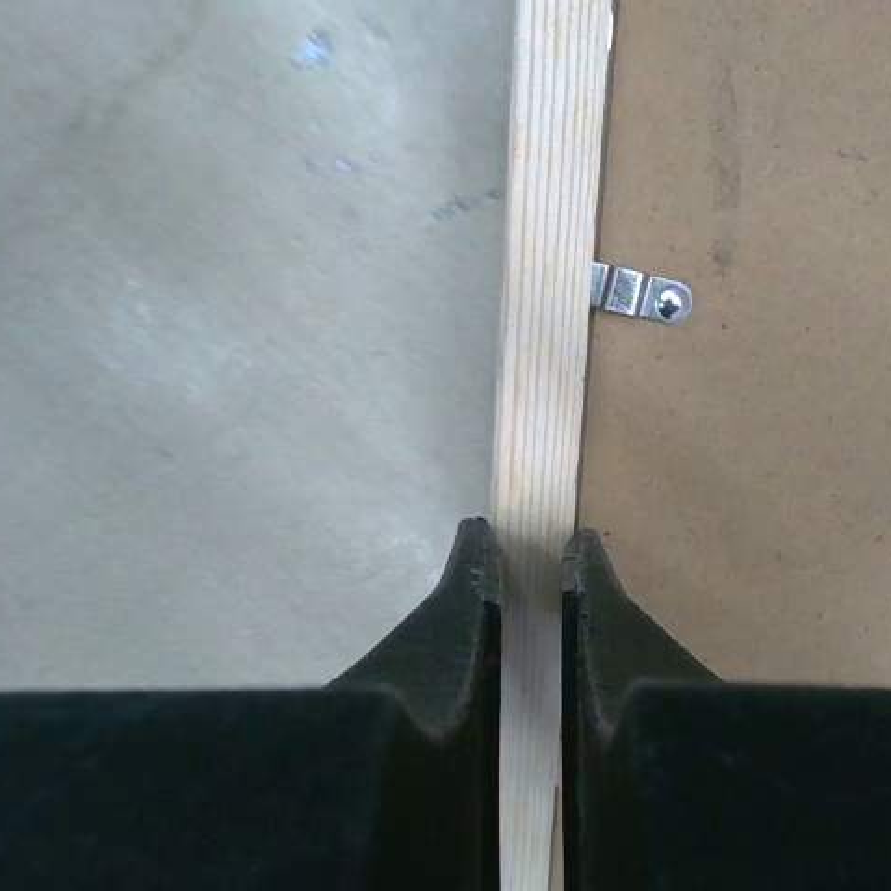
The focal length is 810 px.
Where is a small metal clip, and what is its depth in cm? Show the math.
Pixel: (641, 296)
Edges: (590, 284), (690, 305)
Apparent span = sqrt((690 - 590)^2 + (305 - 284)^2) = 102 px
Physical span ≈ 2.1 cm
Depth = focal length * physical span / apparent span = 810 * 2.1 / 102 = 16.7 cm
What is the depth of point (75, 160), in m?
0.166
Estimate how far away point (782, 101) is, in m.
0.154
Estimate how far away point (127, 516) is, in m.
0.186
